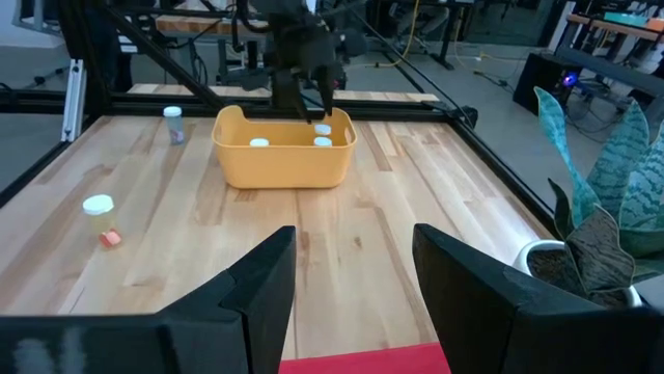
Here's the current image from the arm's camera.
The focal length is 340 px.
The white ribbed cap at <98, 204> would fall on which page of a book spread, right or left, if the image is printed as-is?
left

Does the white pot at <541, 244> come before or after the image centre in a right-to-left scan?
before

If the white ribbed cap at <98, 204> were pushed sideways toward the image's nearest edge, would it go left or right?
left

